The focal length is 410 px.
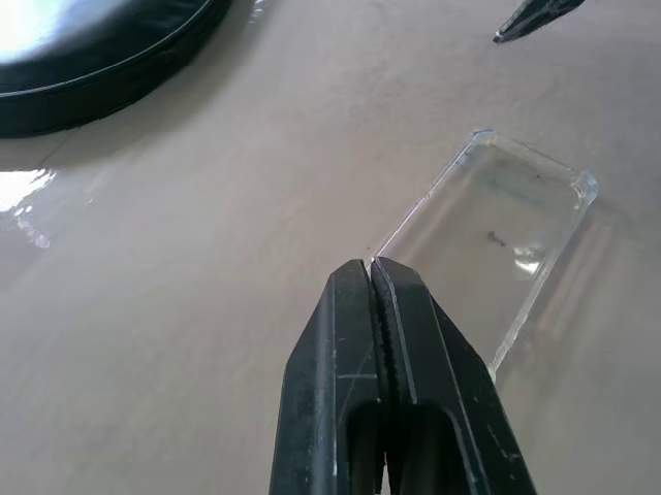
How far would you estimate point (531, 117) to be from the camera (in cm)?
21.5

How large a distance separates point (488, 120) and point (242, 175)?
0.428 feet

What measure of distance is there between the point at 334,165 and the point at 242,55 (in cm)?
10.6

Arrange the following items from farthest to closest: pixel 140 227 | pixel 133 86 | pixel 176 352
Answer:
pixel 133 86 → pixel 140 227 → pixel 176 352

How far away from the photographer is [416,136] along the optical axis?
20.7 centimetres

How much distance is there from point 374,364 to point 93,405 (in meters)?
0.117

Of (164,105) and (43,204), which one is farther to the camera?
(164,105)

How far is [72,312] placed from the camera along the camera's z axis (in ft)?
0.500

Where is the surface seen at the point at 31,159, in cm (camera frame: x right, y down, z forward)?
(-14.7, -4.4, 19.7)

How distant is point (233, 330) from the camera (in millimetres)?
149

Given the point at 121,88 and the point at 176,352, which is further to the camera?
the point at 121,88

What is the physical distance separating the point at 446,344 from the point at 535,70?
233 millimetres

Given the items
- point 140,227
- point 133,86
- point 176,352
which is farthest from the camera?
point 133,86

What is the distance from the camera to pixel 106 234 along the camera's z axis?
0.173 meters

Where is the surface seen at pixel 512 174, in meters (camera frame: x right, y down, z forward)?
(0.086, -0.035, 0.192)

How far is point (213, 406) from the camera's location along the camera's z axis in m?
0.134

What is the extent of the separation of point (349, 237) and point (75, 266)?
112mm

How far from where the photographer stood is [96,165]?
7.68 inches

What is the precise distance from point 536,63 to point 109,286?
258 millimetres

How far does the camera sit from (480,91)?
22.7 cm

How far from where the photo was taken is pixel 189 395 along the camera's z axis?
0.447ft

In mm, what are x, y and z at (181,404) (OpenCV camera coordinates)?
(-50, 52, 134)
